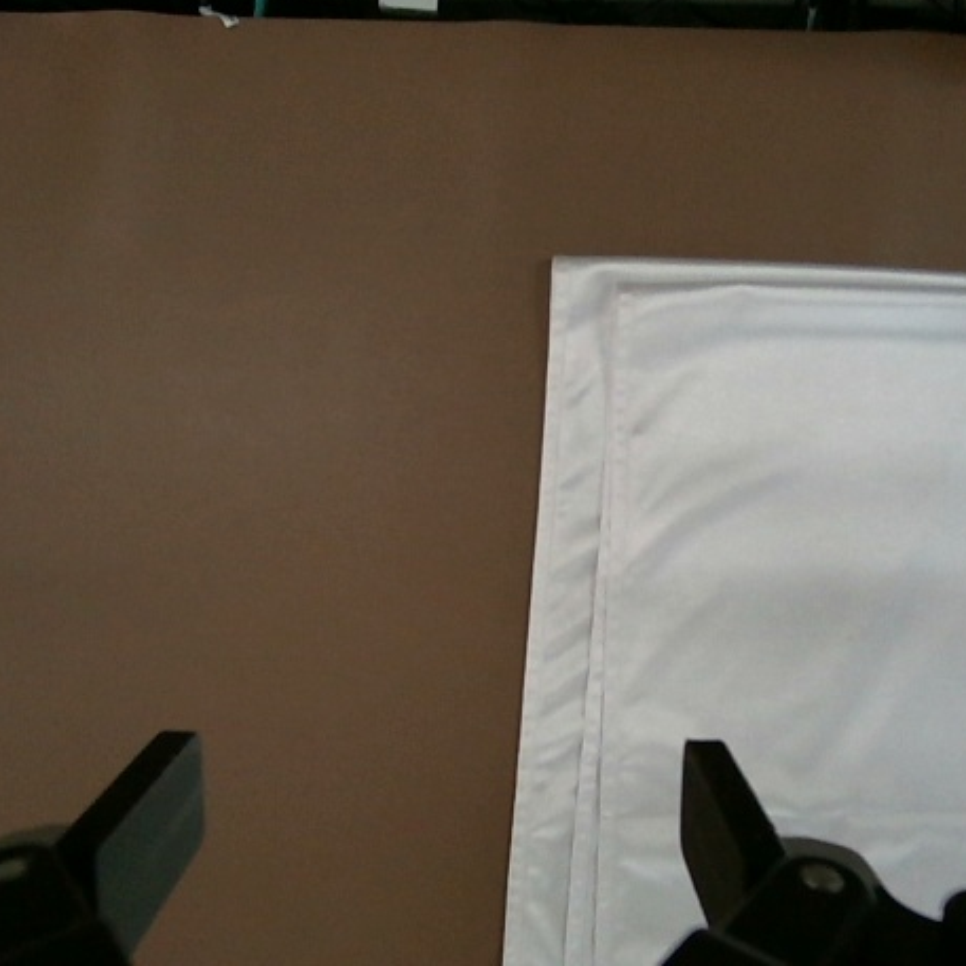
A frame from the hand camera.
Input: Report the horizontal and vertical correction that brings the gripper in line with the cloth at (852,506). Answer in cm.
Output: 24.5 to the right, then 0.4 up
Input: Give the along-axis distance from the fingertip plane to the cloth. Answer in cm. Just the number.
Output: 37.6
